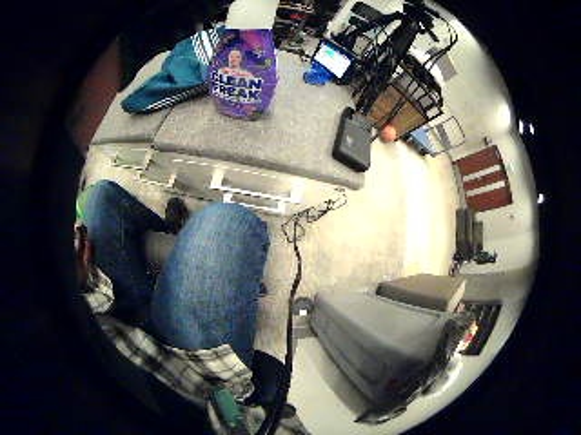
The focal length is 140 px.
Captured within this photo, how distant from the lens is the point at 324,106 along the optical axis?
245mm

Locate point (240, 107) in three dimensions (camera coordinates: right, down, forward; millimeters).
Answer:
(-79, -148, 161)

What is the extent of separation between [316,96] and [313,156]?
16.7 cm

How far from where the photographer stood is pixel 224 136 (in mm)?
177

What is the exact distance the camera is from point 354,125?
0.224 meters

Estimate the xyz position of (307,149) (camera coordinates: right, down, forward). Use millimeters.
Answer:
(21, -100, 215)

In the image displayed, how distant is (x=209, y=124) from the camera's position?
0.171 m

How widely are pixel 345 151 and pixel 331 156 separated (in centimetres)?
2.8

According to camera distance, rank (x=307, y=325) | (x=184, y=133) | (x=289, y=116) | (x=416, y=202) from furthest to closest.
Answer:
(x=416, y=202) → (x=307, y=325) → (x=289, y=116) → (x=184, y=133)

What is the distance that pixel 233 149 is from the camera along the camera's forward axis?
17.8 centimetres

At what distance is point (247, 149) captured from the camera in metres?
0.186

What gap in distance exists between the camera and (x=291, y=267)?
27.99 inches

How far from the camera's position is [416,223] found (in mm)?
982

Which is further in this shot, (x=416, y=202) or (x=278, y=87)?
(x=416, y=202)

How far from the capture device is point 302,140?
0.215 m

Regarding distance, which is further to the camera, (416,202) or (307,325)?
(416,202)

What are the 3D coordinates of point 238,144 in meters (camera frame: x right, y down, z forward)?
(-0.083, -0.098, 0.183)

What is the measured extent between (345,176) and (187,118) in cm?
28.7

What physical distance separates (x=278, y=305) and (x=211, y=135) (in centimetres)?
83.0

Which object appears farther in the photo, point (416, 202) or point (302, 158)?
point (416, 202)

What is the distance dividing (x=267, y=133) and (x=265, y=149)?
0.033 m

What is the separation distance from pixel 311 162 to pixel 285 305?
2.573ft

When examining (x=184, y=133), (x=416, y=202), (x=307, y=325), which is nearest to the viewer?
(x=184, y=133)
